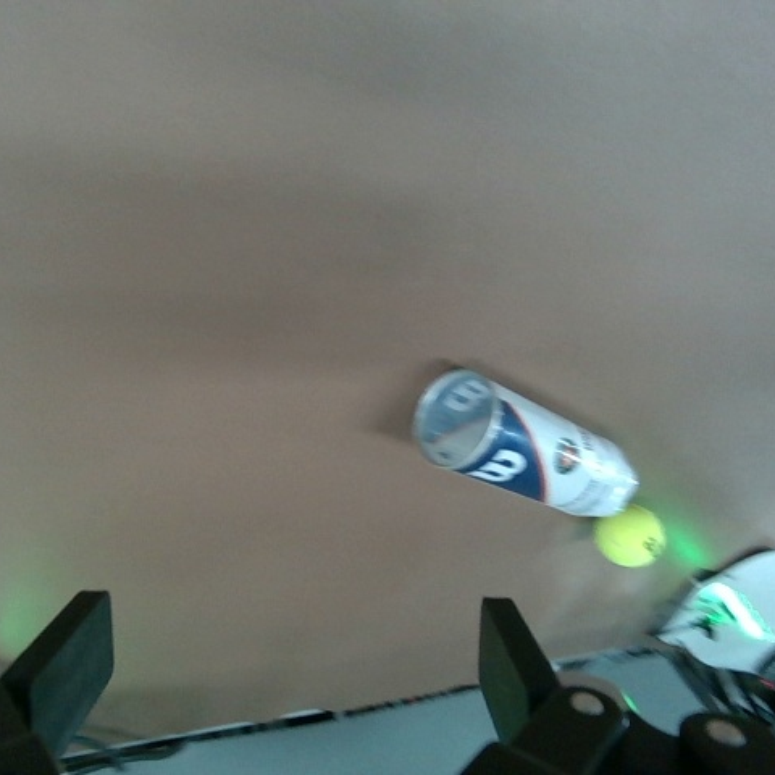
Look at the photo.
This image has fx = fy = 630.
1. How broad is the can? Tell me briefly.
Probably around 0.070 metres.
